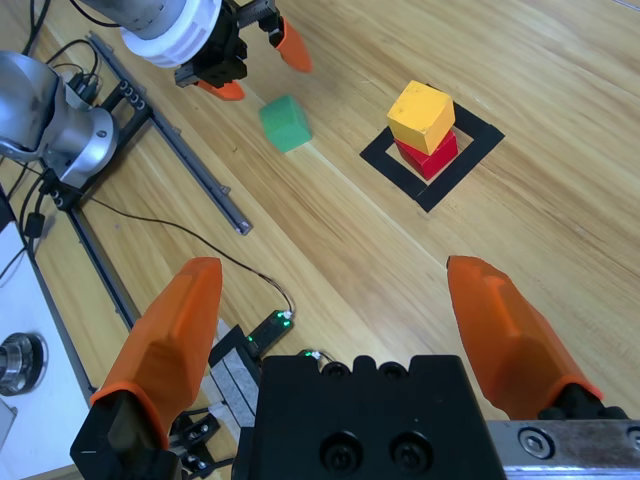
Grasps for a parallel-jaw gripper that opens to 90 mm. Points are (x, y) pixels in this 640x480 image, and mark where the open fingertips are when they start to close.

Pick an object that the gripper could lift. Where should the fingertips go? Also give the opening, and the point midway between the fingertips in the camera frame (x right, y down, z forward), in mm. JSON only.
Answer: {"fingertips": [[390, 98], [458, 155]], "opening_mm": 90, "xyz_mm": [92, -111, 351]}

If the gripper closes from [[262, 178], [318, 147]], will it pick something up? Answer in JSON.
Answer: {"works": false, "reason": "misses"}

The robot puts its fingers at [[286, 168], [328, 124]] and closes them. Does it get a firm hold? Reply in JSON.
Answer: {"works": false, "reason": "slips"}

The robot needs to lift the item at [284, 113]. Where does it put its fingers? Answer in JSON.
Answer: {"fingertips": [[269, 149], [310, 107]]}

